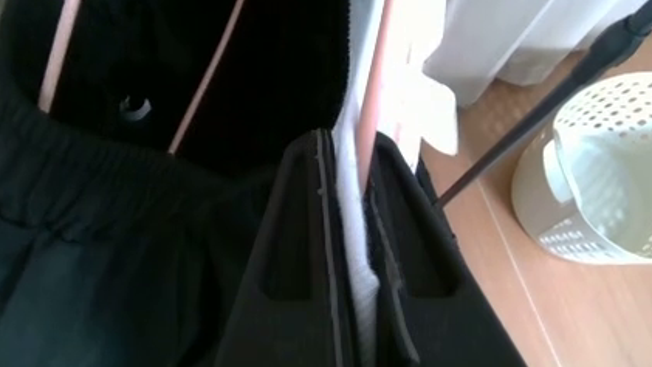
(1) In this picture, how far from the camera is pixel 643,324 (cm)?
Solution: Around 122 cm.
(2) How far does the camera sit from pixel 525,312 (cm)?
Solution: Around 122 cm.
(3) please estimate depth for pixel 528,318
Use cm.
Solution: Around 122 cm.
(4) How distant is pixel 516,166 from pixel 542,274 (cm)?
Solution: Around 27 cm.
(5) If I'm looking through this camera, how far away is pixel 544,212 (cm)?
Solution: Around 110 cm.
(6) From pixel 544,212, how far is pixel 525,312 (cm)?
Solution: Around 27 cm.
